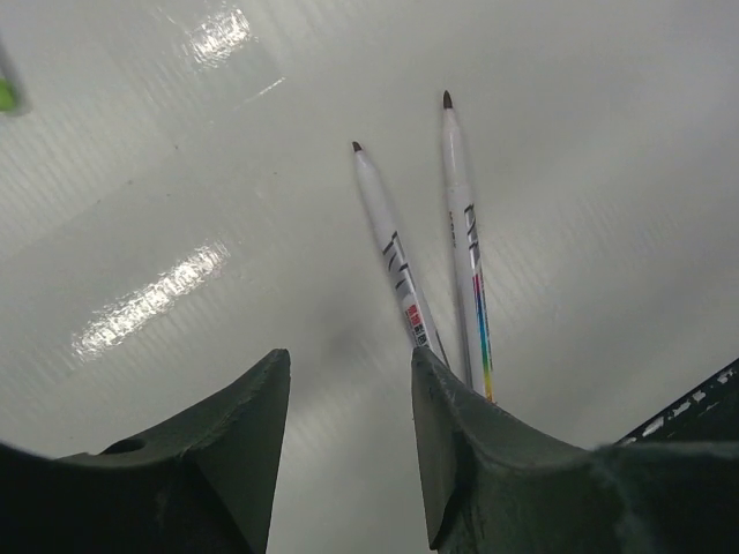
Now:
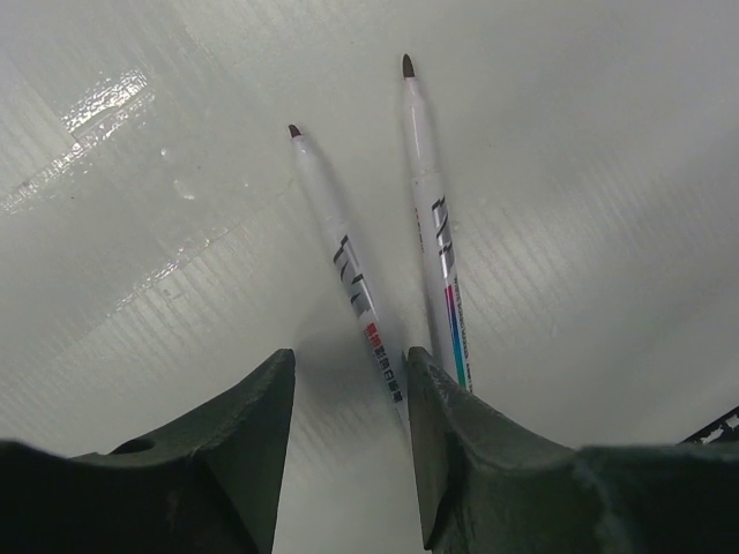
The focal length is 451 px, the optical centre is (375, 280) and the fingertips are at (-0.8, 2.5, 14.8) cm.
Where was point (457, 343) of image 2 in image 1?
[481, 322]
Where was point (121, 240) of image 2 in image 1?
[205, 232]
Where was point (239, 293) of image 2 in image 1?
[301, 277]
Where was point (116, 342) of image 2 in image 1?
[192, 319]
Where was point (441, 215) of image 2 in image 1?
[471, 218]
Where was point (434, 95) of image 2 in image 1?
[466, 122]
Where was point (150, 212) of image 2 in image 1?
[232, 209]
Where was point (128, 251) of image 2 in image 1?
[210, 241]
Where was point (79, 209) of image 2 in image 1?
[172, 204]
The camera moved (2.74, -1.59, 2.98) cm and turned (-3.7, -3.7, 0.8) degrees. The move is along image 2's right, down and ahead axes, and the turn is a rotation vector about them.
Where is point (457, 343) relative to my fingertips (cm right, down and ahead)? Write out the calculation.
Same point in image 1: (481, 322)
Lens distortion: small
Corrected for the turn = (481, 322) rotated by (3.7, 3.7, -0.8) degrees = (512, 292)
Parallax in x = 512 − 457 = 55 px
Pixels from centre = 512 − 375 = 137 px
Depth = (focal length × move right − pixels from centre × move ahead) ÷ parallax = (451 × 2.74 − 137 × 2.98) ÷ 55 = (1235.74 − 408.26) ÷ 55 = 827.48 ÷ 55 = 15.0 cm
Right of the camera = (x − centre x) × depth ÷ focal length = (457 − 375) × 15.0 ÷ 451 = 2.7 cm
Down from the camera = (y − centre y) × depth ÷ focal length = (343 − 280) × 15.0 ÷ 451 = 2.1 cm
From the fingertips = (right, down, depth) − fingertips = (2.7, 2.1, 15.0) − (-0.8, 2.5, 14.8) = (3.5, -0.4, 0.2) cm
Between the fingers? maybe
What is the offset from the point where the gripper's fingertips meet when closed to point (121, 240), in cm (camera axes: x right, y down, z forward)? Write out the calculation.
Same point in image 1: (205, 232)
Lens distortion: small
Corrected for the turn = (205, 232) rotated by (3.7, 3.7, -0.8) degrees = (235, 206)
Parallax in x = 235 − 121 = 114 px
Pixels from centre = 235 − 375 = -140 px
Depth = (focal length × move right − pixels from centre × move ahead) ÷ parallax = (451 × 2.74 − (-140) × 2.98) ÷ 114 = (1235.74 − (-417.2)) ÷ 114 = 1652.94 ÷ 114 = 14.5 cm
Right of the camera = (x − centre x) × depth ÷ focal length = (121 − 375) × 14.5 ÷ 451 = -8.2 cm
Down from the camera = (y − centre y) × depth ÷ focal length = (240 − 280) × 14.5 ÷ 451 = -1.3 cm
From the fingertips = (right, down, depth) − fingertips = (-8.2, -1.3, 14.5) − (-0.8, 2.5, 14.8) = (-7.4, -3.8, -0.3) cm
Between the fingers? no
